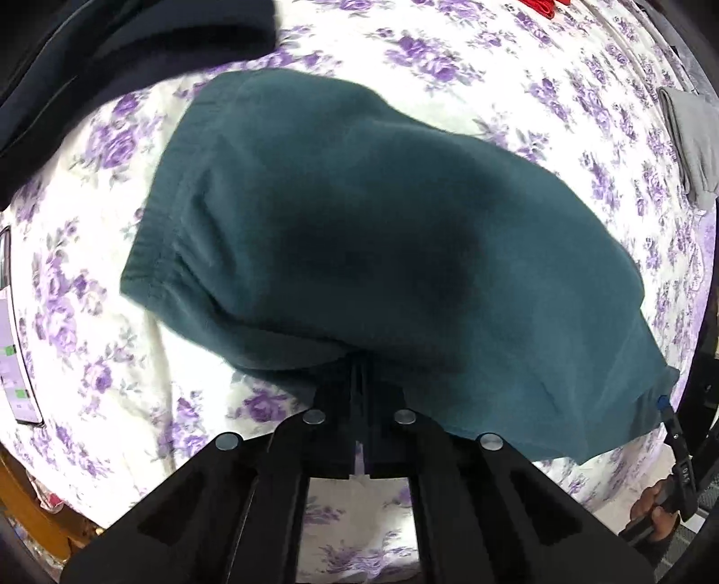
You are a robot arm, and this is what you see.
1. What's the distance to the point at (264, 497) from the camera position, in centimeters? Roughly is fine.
Around 5 centimeters.
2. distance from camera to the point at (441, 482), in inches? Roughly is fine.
The point at (441, 482) sits about 2 inches away.
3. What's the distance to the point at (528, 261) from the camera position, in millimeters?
I'd estimate 99 millimeters.
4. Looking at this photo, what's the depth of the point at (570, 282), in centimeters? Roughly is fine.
It's roughly 10 centimeters from the lens.
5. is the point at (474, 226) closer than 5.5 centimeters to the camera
No.
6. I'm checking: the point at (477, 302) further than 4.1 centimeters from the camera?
Yes.
